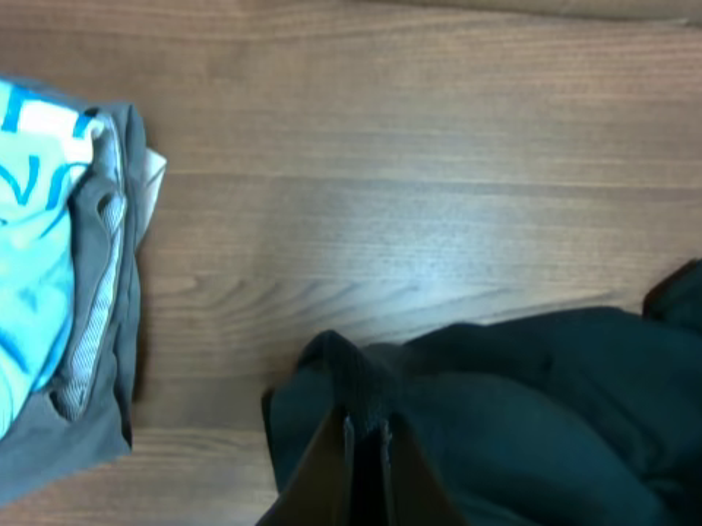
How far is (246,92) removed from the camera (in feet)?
1.360

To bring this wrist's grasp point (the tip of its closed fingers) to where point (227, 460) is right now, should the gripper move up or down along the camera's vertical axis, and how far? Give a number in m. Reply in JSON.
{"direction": "down", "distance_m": 0.126}

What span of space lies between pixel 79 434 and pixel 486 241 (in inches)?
13.32

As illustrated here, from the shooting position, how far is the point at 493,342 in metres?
0.391

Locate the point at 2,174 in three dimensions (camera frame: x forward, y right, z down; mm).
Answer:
(279, -200, -51)

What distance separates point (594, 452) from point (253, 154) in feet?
1.213

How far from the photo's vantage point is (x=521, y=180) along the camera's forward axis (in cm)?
41.8

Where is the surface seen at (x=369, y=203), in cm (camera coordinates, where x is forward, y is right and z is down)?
(41.0, 1.6, -5.1)

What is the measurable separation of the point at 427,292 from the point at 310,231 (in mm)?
113

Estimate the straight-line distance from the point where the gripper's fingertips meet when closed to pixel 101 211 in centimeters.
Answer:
29.8

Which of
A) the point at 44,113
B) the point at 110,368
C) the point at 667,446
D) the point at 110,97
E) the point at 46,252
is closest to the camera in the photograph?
the point at 44,113

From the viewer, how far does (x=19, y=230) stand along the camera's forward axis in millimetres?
290

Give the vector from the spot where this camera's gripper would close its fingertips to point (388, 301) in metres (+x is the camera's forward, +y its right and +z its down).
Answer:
(0.308, 0.029, -0.001)

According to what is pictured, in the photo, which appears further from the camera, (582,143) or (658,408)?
(582,143)

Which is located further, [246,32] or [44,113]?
[246,32]

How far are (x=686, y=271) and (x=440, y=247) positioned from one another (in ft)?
0.747

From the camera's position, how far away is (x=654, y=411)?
377 mm

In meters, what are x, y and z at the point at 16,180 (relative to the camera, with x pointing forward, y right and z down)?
(0.281, -0.193, -0.048)

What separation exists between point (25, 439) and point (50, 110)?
209 millimetres

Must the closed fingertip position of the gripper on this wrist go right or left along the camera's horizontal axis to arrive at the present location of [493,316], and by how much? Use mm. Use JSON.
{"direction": "right", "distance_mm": 120}

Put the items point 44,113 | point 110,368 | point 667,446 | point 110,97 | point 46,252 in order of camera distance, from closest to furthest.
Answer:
point 44,113
point 46,252
point 110,368
point 667,446
point 110,97

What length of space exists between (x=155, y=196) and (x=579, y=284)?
37.3cm

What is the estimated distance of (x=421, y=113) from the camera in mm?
420

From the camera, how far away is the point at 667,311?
1.305 feet

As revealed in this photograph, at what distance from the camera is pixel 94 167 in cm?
31.6

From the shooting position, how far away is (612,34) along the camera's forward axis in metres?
0.435

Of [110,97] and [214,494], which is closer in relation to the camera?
[214,494]
